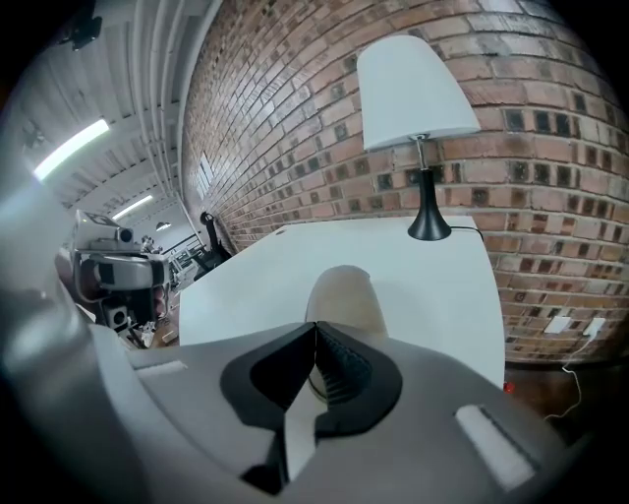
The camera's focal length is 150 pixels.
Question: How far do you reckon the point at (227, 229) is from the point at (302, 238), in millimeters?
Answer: roughly 1665 millimeters

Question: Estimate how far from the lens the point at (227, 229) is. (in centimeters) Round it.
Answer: Roughly 176 centimeters.

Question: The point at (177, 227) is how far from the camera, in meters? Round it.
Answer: I'd say 3.62 meters.

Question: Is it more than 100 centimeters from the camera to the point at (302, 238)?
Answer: no

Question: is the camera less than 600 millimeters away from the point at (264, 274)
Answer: yes

